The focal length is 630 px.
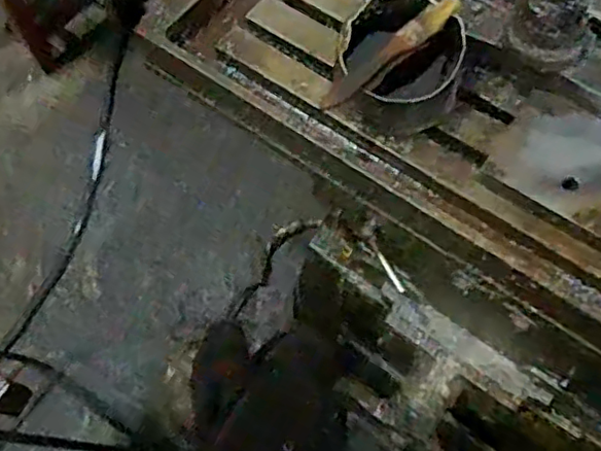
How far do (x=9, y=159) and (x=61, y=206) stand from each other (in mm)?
163

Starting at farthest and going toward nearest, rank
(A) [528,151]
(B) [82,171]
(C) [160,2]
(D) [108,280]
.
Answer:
(B) [82,171] > (D) [108,280] > (C) [160,2] > (A) [528,151]

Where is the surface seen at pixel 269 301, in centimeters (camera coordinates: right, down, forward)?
(-6.0, 14.2, 120.4)

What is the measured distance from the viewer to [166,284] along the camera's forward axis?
1.41 m

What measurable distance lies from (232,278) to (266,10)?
0.91 metres

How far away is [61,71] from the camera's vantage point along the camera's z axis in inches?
64.59

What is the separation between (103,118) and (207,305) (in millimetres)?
559

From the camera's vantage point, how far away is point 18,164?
1525 millimetres

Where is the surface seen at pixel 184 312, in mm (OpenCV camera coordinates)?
(-253, 189, 1391)

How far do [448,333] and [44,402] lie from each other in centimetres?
99.3

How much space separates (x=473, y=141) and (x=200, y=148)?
0.99 meters

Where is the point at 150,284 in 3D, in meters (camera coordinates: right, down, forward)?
(-0.332, 0.130, 1.407)

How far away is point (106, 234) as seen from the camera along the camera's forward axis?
142.1 cm

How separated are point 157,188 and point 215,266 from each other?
0.729 ft

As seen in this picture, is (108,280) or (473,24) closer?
(473,24)

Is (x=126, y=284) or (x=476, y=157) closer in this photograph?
(x=476, y=157)

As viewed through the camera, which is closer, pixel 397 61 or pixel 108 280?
pixel 397 61

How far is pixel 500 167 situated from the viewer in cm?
51.0

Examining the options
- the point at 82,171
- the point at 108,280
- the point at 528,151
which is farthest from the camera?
the point at 82,171

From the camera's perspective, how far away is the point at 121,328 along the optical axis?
137.6 cm

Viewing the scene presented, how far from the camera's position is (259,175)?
4.823ft

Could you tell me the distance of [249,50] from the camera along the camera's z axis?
1.959ft

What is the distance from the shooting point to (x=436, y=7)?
0.52m
